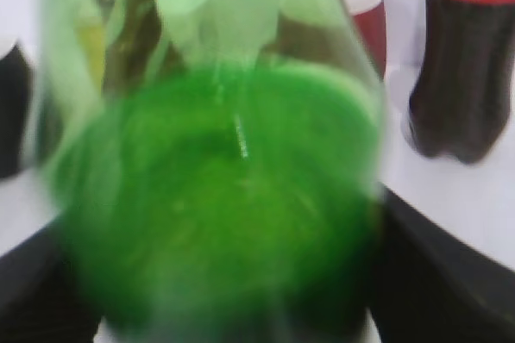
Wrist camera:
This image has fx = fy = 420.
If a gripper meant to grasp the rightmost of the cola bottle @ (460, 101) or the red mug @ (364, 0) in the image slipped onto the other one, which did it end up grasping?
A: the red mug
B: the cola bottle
A
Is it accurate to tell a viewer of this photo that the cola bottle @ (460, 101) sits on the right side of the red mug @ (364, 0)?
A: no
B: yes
B
